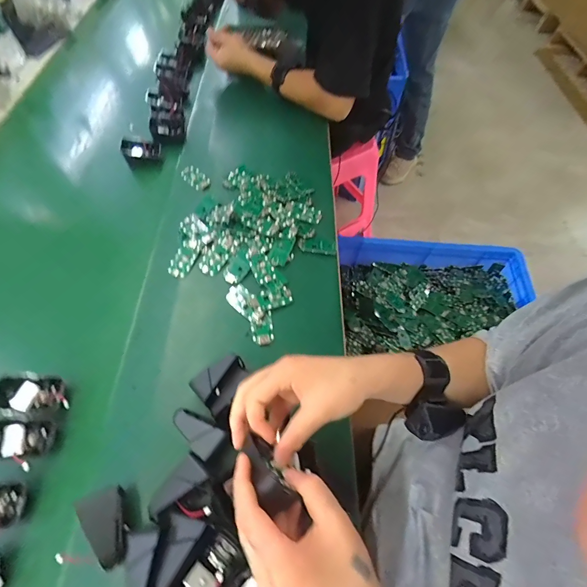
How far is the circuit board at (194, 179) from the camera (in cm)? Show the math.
Edge pixels: (184, 168), (208, 189)
Actual size ≈ 5.8 cm
Size in the image = sqrt((208 - 184)^2 + (189 - 168)^2) = 32 px
Focal length ≈ 330 px
Distance from the camera = focal length * actual size / size in the image = 330 * 5.8 / 32 = 59.8 cm
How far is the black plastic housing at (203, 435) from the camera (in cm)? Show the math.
Edge pixels: (174, 414), (217, 449)
Actual size ≈ 6.2 cm
Size in the image = sqrt((217 - 174)^2 + (449 - 414)^2) = 55 px
Distance from the camera = focal length * actual size / size in the image = 330 * 6.2 / 55 = 37.2 cm
